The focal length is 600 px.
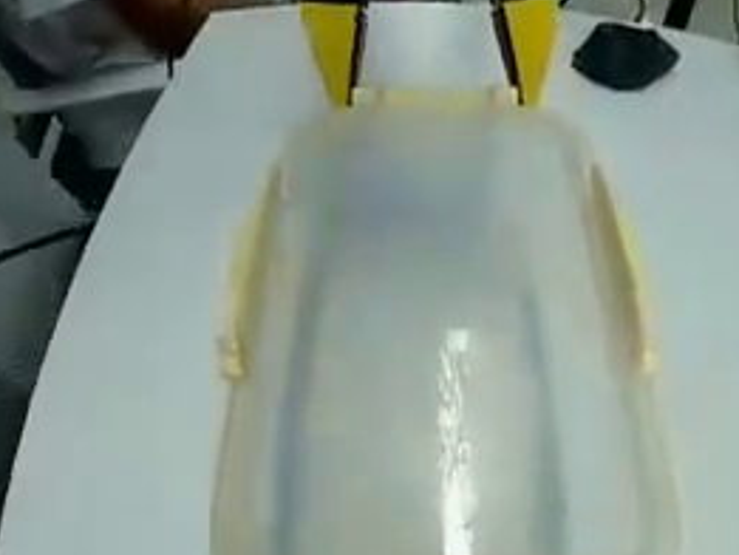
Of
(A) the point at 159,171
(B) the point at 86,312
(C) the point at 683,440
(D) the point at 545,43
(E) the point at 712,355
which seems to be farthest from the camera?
(A) the point at 159,171

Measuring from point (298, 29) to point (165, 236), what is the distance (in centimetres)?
24.4

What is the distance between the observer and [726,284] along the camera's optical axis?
289 mm

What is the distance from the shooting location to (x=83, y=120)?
2.099ft

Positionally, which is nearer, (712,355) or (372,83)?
(712,355)

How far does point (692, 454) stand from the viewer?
8.98 inches

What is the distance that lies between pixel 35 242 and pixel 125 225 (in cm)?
5.5

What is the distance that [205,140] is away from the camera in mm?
374

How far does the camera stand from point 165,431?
245 mm

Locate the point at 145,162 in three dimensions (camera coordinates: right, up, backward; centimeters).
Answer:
(-14.5, 7.6, -36.3)

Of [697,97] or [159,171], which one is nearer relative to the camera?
[159,171]

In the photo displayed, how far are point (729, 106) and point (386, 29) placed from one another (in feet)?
0.943

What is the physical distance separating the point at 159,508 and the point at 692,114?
0.433m

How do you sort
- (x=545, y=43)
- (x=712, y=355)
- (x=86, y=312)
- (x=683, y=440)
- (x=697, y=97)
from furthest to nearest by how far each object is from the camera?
(x=697, y=97)
(x=86, y=312)
(x=712, y=355)
(x=683, y=440)
(x=545, y=43)

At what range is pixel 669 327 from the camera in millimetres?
272

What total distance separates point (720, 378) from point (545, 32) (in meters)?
0.183

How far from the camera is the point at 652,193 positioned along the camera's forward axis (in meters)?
0.335

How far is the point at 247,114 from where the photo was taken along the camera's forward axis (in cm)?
39.0

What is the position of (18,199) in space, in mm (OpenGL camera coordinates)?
(-199, 48, -295)

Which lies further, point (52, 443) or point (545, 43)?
point (52, 443)

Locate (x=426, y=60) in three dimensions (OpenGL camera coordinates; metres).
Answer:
(0.040, 0.165, -0.431)

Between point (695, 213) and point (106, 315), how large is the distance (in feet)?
1.114

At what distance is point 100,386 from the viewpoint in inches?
10.24
